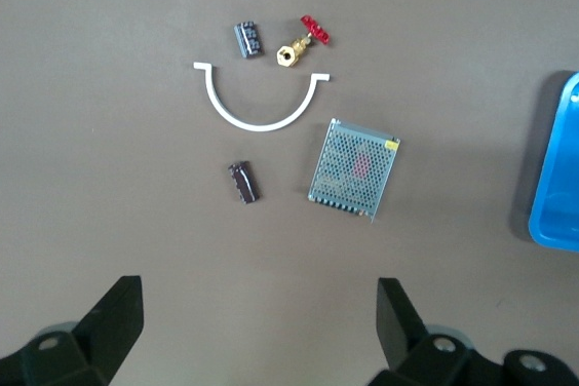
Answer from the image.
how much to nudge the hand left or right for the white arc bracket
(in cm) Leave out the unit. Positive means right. +5.6
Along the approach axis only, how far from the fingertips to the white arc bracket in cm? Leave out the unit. 42.3
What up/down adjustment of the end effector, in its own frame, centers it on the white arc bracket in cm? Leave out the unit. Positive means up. +12.9
